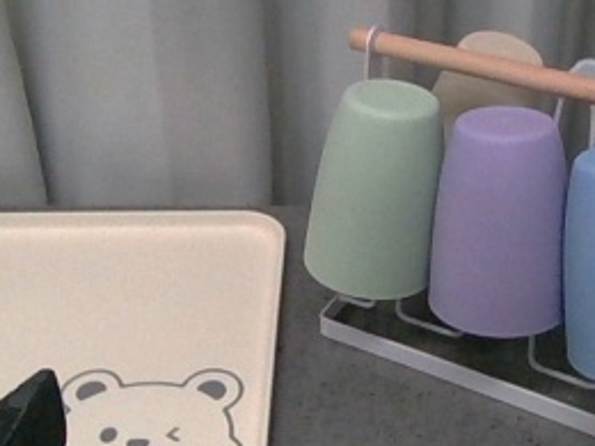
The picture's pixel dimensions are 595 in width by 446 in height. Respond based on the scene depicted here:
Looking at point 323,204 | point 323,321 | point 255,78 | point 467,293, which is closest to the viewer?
point 467,293

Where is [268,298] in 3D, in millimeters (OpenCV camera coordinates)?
(-18, 49, 601)

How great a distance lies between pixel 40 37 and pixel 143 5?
9.0 cm

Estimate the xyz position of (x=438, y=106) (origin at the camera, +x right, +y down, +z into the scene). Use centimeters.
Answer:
(7.5, -6.2, 48.0)

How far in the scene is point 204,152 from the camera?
69.1cm

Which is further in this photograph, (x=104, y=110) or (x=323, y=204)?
(x=104, y=110)

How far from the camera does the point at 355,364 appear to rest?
1.788 ft

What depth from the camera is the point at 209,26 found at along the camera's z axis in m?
0.640

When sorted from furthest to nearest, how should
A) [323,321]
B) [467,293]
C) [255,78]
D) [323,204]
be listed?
[255,78] → [323,321] → [323,204] → [467,293]

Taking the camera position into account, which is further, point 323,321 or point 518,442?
point 323,321

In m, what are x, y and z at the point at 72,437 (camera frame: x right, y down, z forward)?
(-0.121, 0.116, 0.504)

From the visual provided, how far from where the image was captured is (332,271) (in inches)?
20.26

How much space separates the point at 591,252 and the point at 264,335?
0.724 feet

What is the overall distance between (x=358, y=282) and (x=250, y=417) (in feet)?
0.312

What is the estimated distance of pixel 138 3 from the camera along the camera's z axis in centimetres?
62.1

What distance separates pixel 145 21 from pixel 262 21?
85 millimetres

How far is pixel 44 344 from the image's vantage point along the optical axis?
575 mm

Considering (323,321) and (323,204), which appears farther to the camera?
(323,321)

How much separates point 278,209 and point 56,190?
0.178m

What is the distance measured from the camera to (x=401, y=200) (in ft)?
1.579

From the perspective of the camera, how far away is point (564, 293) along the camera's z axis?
461mm

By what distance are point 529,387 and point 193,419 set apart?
18.8cm

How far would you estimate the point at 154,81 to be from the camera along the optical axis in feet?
2.141
